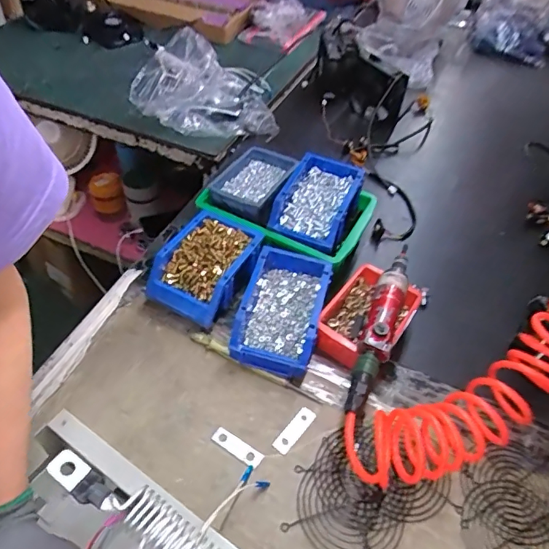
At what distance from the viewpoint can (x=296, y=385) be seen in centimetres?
60.6

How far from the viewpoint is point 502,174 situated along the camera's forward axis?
0.950 meters

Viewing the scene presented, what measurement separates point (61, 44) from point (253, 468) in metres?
1.158

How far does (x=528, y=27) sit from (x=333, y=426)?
4.550 feet

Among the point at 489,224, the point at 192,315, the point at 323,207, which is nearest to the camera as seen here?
the point at 192,315

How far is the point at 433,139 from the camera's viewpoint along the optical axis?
41.34 inches

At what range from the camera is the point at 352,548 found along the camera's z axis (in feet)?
1.593

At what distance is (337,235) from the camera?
68.8 cm

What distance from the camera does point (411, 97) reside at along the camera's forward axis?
1.146 meters

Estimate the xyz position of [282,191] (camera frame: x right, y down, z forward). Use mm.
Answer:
(12, -120, 688)

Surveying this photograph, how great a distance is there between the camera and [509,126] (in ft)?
3.452

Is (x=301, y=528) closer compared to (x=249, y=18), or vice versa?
(x=301, y=528)

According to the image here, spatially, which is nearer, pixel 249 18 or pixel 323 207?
pixel 323 207

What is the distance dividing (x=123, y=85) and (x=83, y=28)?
0.697 ft

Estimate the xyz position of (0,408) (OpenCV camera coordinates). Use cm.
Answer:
(-24.0, 11.8, 41.7)

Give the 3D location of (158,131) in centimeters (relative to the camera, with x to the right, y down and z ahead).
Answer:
(-23.4, -28.9, 96.2)

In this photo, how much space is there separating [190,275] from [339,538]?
0.363 metres

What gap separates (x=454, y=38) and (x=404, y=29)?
0.466 metres

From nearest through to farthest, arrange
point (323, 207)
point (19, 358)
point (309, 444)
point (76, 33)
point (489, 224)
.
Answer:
point (19, 358) → point (309, 444) → point (323, 207) → point (489, 224) → point (76, 33)

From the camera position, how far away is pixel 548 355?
575 millimetres

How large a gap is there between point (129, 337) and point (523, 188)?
2.537 feet

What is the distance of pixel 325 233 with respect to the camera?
2.255ft

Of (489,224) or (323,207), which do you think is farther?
(489,224)
